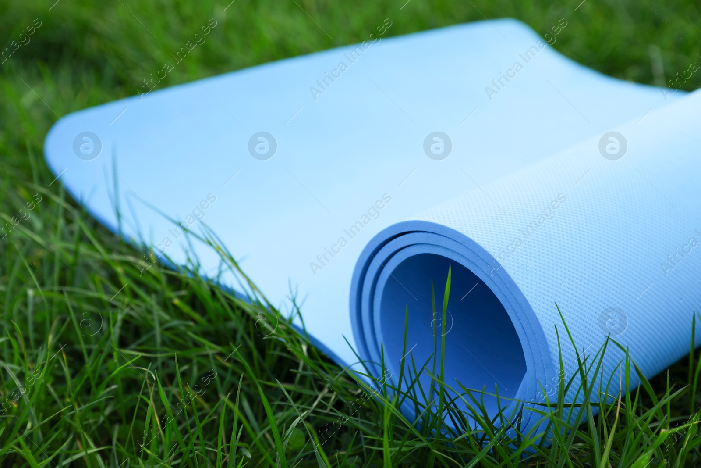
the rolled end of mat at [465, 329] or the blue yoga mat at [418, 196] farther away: the blue yoga mat
